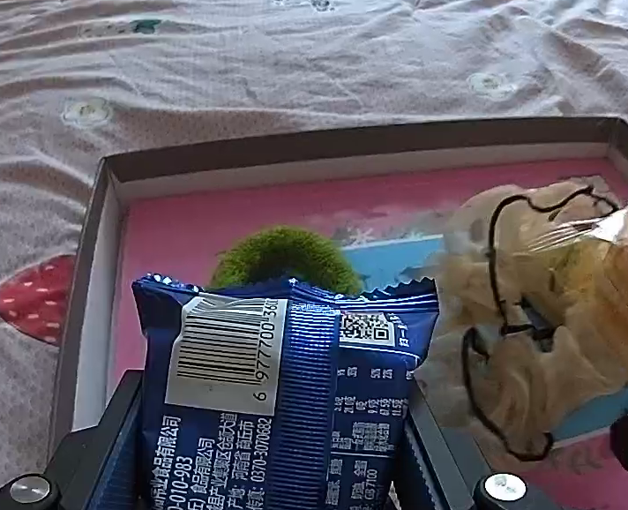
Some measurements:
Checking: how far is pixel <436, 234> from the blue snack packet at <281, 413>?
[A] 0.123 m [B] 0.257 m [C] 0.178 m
C
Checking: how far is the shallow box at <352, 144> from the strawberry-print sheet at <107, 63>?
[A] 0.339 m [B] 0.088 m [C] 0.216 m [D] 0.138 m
C
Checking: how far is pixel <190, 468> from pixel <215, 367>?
0.021 m
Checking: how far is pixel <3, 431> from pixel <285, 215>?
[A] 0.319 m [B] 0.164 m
B
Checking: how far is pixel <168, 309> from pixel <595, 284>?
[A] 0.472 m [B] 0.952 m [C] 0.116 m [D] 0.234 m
C
